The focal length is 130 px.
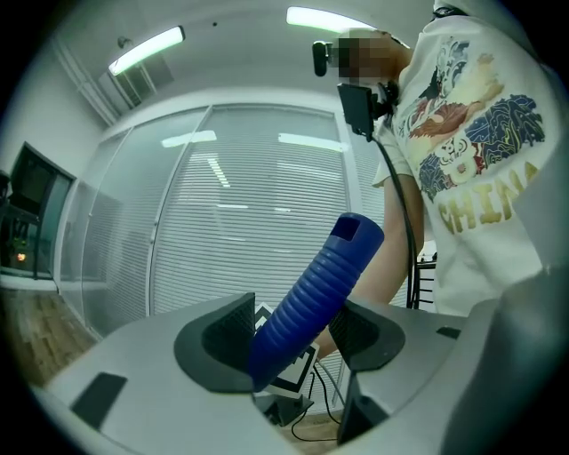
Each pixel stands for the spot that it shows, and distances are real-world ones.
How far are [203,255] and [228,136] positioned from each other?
885mm

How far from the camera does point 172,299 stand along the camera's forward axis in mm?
563

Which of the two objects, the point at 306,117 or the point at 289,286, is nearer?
the point at 289,286

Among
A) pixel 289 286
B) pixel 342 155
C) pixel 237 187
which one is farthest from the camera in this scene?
pixel 342 155

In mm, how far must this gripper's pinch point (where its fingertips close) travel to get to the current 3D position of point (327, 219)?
699

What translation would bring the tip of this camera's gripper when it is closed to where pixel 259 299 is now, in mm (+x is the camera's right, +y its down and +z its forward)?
(-158, 320, 512)

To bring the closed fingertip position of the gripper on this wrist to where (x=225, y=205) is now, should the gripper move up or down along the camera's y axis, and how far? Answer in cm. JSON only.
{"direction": "up", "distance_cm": 17.5}

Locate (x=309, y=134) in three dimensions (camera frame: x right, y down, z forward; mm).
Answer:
(168, -735, 938)

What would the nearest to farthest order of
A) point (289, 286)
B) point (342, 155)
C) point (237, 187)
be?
point (289, 286) < point (237, 187) < point (342, 155)

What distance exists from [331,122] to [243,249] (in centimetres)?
129.2

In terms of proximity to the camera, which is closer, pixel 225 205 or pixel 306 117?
pixel 225 205

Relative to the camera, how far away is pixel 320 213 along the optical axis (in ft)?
2.528

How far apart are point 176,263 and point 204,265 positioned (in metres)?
0.189

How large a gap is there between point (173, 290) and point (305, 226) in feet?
2.765

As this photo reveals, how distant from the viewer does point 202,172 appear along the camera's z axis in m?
0.770

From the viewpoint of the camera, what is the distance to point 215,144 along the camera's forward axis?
2.755 ft

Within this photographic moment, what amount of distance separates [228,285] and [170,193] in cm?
71.7

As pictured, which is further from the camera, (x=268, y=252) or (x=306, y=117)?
(x=306, y=117)

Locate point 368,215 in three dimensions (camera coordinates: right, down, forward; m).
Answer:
(0.521, -0.073, 0.798)

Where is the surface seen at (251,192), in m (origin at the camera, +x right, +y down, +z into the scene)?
(-0.222, -0.204, 0.765)

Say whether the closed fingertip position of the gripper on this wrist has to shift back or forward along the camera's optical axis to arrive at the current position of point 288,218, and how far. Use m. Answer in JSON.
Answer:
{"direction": "forward", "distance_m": 0.637}

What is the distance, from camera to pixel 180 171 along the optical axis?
0.756m

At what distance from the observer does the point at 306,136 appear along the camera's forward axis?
0.928 meters

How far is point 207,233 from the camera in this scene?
680mm

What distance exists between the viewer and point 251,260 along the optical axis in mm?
670

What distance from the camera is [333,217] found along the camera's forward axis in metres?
0.773

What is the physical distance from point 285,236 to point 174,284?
0.698 m
